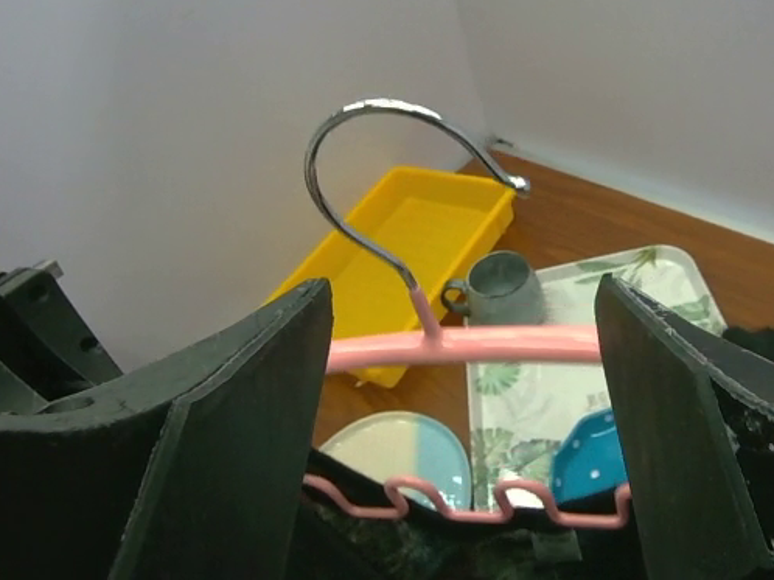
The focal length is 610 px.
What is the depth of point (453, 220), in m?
1.00
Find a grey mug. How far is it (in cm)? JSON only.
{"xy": [502, 288], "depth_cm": 77.2}
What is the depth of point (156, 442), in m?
0.07
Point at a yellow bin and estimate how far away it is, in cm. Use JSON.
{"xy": [440, 218], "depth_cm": 101.7}
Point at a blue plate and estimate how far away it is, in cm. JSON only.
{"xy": [588, 464], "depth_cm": 62.0}
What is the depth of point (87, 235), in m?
0.76
